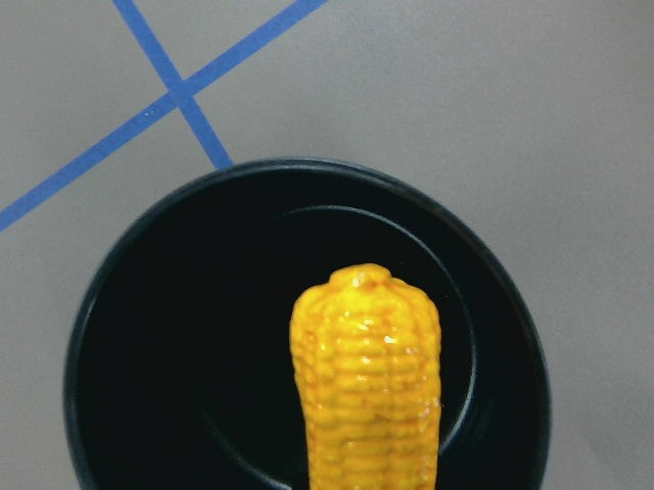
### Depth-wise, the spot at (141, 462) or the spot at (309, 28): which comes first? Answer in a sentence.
Weighing the spot at (141, 462) against the spot at (309, 28) for camera distance, the nearer is the spot at (141, 462).

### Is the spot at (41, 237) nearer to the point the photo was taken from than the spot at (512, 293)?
No

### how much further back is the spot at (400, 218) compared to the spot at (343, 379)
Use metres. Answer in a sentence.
Measured from the camera, the spot at (400, 218) sits behind the spot at (343, 379) by 0.091m.

